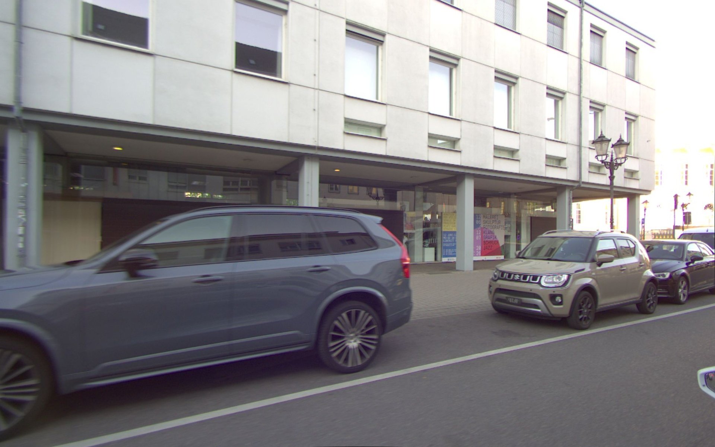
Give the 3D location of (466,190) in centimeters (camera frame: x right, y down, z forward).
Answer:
(398, -130, 1379)

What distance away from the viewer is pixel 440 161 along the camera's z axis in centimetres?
1280

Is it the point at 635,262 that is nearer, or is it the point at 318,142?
the point at 635,262

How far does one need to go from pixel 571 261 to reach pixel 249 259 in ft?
17.3

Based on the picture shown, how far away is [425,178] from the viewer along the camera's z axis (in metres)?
15.3

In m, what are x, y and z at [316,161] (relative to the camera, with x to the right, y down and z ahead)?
(-1.38, -1.95, 11.56)

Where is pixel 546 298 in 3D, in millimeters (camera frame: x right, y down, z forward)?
(2953, 1102, 5829)

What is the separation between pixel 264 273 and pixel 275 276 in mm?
109

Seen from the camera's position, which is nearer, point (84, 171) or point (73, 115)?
point (73, 115)

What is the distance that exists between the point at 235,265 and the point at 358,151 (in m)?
8.16

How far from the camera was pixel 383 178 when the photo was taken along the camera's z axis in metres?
15.2

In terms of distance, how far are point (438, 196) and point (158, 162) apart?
643 inches

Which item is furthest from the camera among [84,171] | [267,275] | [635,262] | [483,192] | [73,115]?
[483,192]

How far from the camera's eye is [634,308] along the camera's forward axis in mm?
7284

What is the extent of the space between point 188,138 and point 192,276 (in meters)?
6.82

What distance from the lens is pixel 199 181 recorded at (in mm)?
16054

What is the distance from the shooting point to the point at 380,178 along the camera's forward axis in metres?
15.2

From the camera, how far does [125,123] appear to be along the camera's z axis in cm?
821

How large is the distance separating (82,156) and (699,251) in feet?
57.0

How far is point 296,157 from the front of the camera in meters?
10.9

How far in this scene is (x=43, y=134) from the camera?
834 centimetres

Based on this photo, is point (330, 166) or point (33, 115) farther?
point (330, 166)

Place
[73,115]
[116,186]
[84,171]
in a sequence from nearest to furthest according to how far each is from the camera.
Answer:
[73,115] < [116,186] < [84,171]
